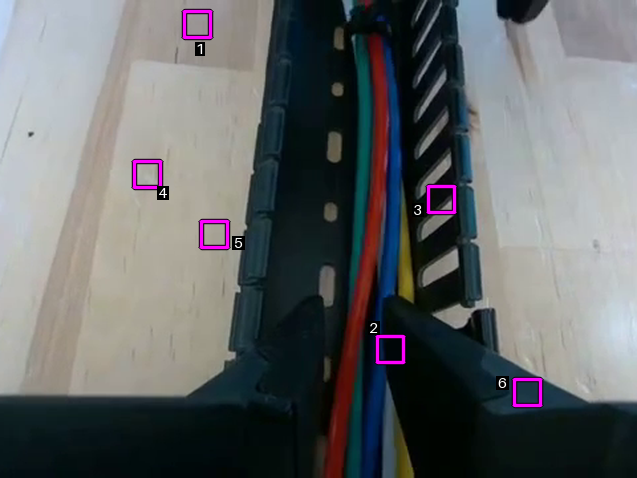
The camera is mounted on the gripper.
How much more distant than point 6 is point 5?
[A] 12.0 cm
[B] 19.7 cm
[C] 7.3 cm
C

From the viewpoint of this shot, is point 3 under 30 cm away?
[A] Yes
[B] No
A

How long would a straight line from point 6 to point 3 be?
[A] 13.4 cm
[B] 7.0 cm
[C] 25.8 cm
B

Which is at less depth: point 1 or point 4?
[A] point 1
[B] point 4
B

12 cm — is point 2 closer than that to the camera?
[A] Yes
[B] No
A

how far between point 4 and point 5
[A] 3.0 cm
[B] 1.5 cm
A

